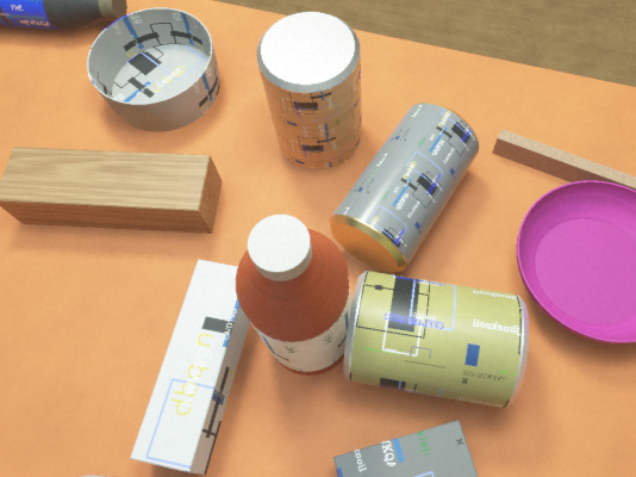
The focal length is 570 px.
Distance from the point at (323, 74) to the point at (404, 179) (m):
0.092
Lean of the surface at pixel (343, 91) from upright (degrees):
0
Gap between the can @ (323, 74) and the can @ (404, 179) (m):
0.027
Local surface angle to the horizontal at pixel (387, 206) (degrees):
9
